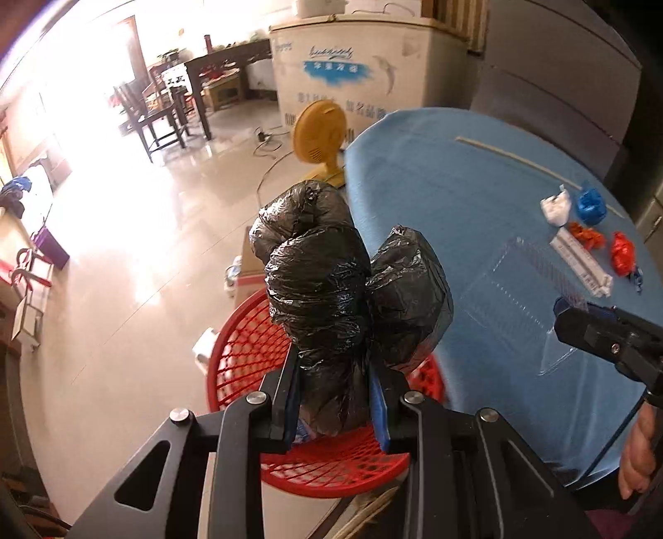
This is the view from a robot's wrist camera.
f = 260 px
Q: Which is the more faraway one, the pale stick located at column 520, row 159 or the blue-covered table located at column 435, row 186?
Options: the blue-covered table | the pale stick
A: the pale stick
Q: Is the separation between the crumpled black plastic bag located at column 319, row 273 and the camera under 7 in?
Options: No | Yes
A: Yes
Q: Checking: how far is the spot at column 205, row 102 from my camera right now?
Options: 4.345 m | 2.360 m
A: 2.360 m
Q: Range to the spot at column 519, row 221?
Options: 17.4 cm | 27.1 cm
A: 27.1 cm
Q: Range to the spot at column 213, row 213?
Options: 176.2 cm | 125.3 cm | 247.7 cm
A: 125.3 cm
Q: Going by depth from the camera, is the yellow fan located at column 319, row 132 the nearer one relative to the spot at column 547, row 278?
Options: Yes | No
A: No
